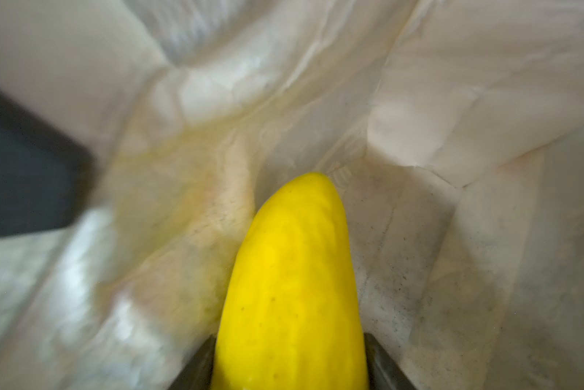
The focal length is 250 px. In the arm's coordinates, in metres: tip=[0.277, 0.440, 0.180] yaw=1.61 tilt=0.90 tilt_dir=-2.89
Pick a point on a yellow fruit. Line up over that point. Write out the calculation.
Yellow fruit: at (289, 296)
Going straight down, the gripper lands at: (286, 348)
Gap right in the picture ≈ 0.007 m
Gap up in the picture ≈ 0.017 m
Picture right, in the arm's axes = (cos(yaw), sin(yaw)) = (cos(1.61), sin(1.61)) = (-0.039, 0.999)
Picture up, in the arm's axes = (-sin(yaw), cos(yaw)) = (-0.999, -0.039)
Move = gap right × picture right + gap up × picture up = 0.007 × (-0.039, 0.999) + 0.017 × (-0.999, -0.039) = (-0.017, 0.006) m
New position = tip + move = (0.277, 0.440) + (-0.017, 0.006) = (0.260, 0.446) m
Length of the move = √((-0.017)² + 0.006²) = 0.018 m
Already lined up (within 0.02 m)? 0.018 < 0.02, so yes
